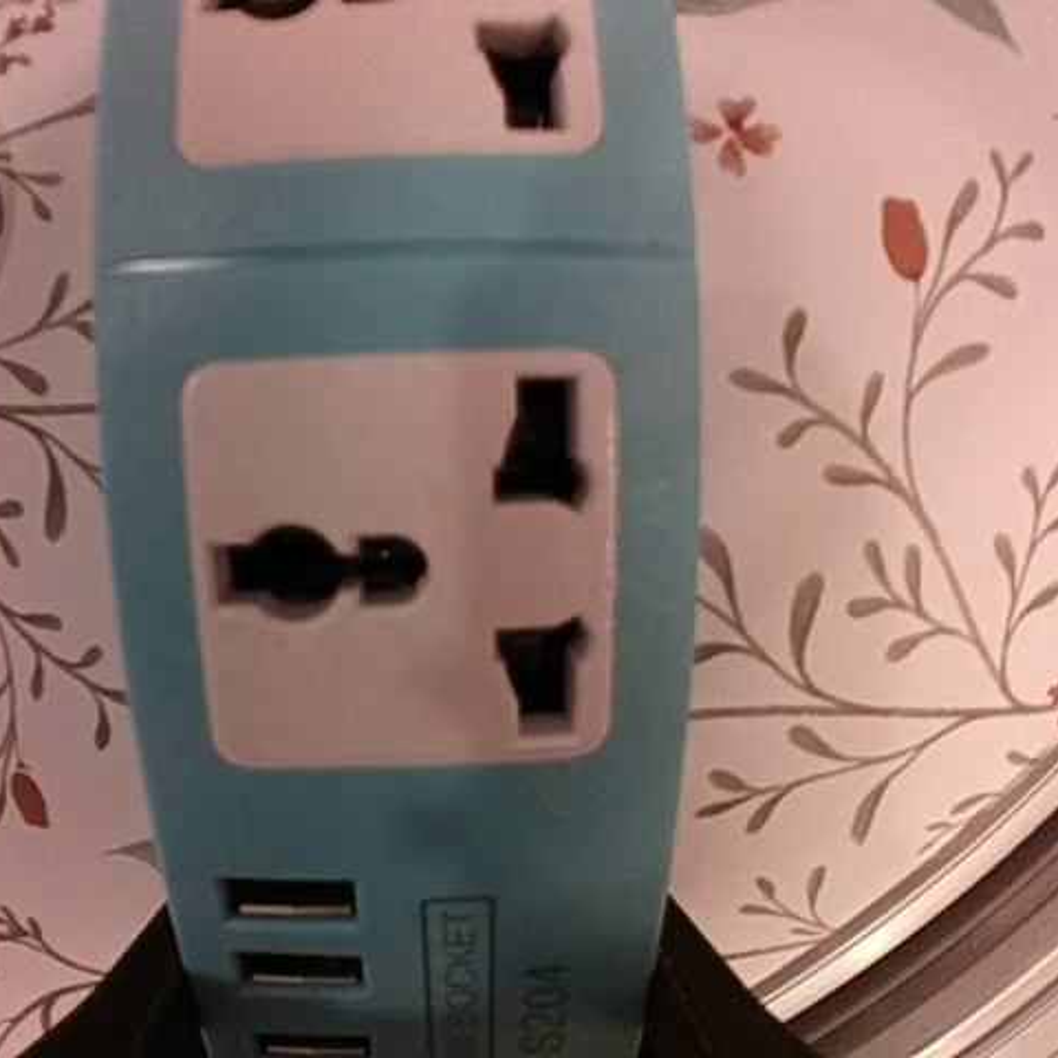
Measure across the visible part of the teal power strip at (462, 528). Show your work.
Real size ≈ 4.5 cm
Edge pixels: (111, 528), (695, 528)
Size in the image = 695 − 111 = 584 px
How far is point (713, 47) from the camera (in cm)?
7.6
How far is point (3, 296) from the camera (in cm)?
9.2
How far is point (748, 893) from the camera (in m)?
0.095
